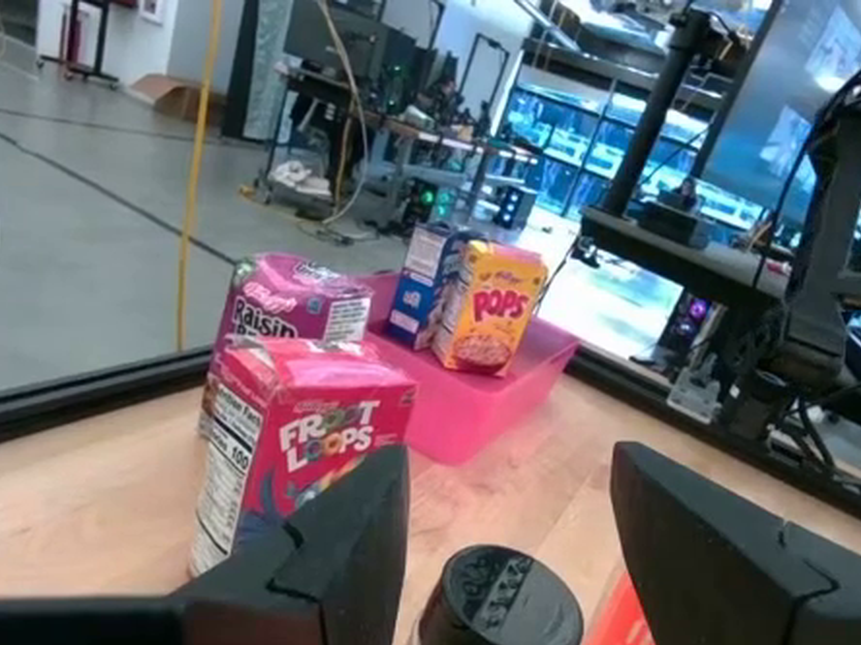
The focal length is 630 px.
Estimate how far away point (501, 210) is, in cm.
472.3
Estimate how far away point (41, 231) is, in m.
2.78
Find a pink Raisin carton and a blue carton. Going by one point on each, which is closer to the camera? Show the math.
Pink Raisin carton: pixel (297, 307), depth ≈ 33.5 cm
Blue carton: pixel (433, 272), depth ≈ 61.0 cm
Comparison: 33.5 < 61.0
Closer: pink Raisin carton
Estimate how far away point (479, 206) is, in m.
4.78
